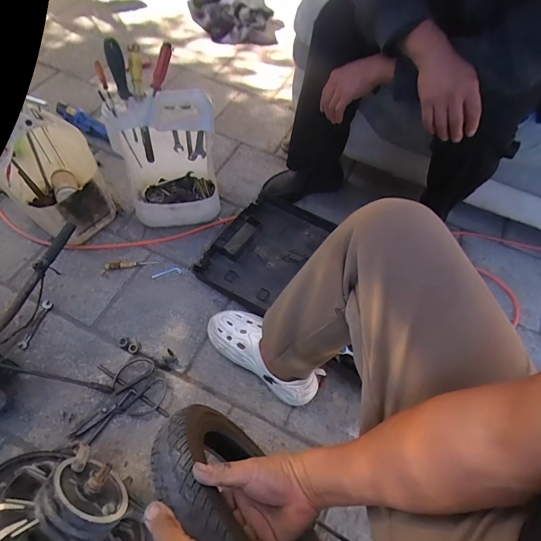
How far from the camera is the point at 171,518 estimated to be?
0.390 meters

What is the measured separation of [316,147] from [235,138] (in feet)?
1.243

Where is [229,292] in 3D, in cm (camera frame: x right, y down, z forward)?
(-10.0, 5.4, 86.1)

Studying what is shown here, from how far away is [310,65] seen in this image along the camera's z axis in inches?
29.01

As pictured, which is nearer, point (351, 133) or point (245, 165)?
point (351, 133)

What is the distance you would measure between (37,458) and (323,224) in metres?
0.827

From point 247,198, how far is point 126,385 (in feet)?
2.132

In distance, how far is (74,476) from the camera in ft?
1.786

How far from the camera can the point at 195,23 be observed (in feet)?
6.683

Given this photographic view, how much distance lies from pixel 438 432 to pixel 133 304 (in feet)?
2.455

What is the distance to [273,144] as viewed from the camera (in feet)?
4.460

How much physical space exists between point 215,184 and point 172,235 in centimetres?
20.6

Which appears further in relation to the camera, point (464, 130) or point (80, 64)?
point (80, 64)

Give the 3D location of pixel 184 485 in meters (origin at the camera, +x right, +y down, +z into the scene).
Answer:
(-0.099, 0.248, 0.413)

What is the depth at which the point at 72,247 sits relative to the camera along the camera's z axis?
964 millimetres

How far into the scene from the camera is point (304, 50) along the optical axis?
3.153ft

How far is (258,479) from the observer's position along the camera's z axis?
415 millimetres

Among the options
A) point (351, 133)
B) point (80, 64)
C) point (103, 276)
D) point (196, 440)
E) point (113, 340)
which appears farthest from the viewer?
point (80, 64)

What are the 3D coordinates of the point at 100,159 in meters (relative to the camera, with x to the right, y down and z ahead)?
(-0.583, -0.381, 1.229)

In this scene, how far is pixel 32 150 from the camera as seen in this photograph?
960mm

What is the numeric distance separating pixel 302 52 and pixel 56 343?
971 mm

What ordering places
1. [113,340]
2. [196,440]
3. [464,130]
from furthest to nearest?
[113,340], [464,130], [196,440]
